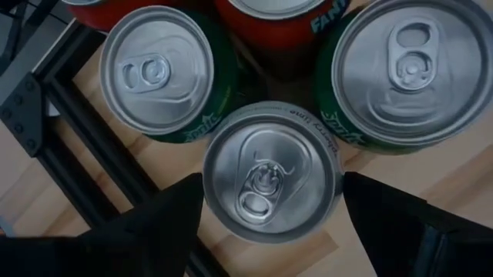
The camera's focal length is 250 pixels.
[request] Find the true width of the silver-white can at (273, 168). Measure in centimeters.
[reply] roughly 5.9 cm
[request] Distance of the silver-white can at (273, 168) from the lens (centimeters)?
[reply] The silver-white can at (273, 168) sits about 10.0 cm away.
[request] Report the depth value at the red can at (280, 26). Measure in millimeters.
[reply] 99 mm from the camera.
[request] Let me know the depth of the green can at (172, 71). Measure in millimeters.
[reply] 104 mm.
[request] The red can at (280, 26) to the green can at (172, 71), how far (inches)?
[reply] Just about 1.9 in.
